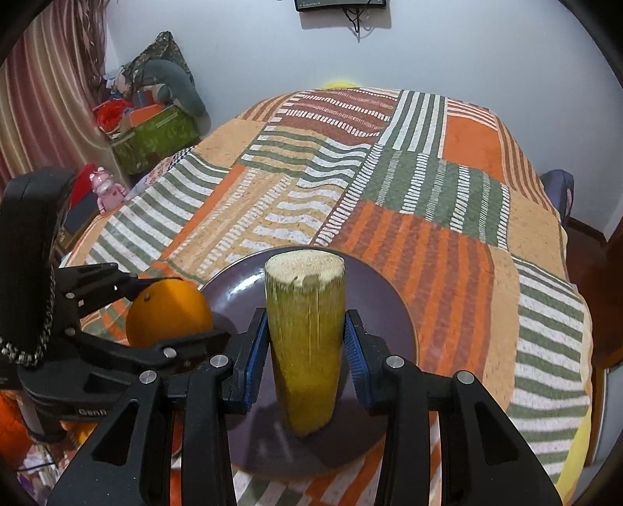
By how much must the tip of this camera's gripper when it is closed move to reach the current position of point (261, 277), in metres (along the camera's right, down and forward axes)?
(-0.040, -0.019, 0.085)

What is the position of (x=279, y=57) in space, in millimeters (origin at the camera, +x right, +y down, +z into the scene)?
(-127, -1010, 892)

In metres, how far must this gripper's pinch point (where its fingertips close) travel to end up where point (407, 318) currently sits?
0.078

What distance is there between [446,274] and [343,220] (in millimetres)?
123

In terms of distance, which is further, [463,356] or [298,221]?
[298,221]

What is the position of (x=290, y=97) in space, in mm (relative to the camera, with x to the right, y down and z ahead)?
(-28, -322, 406)

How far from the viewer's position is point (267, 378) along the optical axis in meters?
0.163

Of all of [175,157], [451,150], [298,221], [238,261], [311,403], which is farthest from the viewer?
[175,157]

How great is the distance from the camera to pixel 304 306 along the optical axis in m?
0.094

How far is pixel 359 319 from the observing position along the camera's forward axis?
0.348 ft

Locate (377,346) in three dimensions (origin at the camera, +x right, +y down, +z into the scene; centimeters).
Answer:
(2.8, 3.4, 8.6)

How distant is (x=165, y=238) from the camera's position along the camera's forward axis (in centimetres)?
29.3

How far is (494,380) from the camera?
124mm

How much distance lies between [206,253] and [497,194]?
38.2 centimetres

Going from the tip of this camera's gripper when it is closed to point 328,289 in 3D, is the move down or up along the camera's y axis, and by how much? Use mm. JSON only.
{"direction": "up", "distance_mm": 24}

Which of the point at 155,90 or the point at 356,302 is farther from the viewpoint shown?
the point at 155,90

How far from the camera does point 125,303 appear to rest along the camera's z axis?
215mm

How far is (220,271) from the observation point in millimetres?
222

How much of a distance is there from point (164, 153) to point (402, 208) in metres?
1.422

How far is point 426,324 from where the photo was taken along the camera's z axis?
0.555 feet

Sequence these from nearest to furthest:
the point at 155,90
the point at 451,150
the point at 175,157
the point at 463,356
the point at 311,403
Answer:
the point at 311,403
the point at 463,356
the point at 451,150
the point at 175,157
the point at 155,90

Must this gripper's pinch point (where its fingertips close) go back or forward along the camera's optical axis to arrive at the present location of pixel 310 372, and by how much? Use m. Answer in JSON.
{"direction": "back", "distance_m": 0.026}

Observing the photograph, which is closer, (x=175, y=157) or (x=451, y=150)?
(x=451, y=150)

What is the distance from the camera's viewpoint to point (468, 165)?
0.274 m

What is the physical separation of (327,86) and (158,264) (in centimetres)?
114.8

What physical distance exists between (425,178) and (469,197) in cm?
6.5

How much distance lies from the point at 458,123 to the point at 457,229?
0.266m
